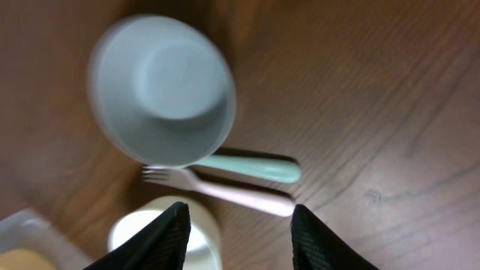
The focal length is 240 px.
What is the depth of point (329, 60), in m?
0.200
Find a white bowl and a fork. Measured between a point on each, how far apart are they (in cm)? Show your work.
White bowl: at (162, 86), depth ≈ 23.6 cm
Fork: at (272, 203), depth ≈ 25.2 cm
Offset across the image ≈ 16.1 cm
Depth offset = 25.2 - 23.6 = 1.6 cm
Total distance = √(offset across the image² + depth offset²) = √(16.1² + 1.6²) = 16.2 cm
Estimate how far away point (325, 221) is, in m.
0.249
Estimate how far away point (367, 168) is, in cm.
22.2
